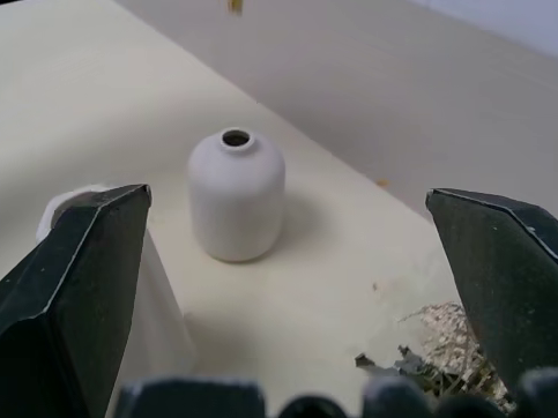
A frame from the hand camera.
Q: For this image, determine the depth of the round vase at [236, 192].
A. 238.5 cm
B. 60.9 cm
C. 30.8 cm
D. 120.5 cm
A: C. 30.8 cm
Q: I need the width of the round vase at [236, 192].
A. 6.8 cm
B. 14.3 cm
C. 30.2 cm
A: A. 6.8 cm
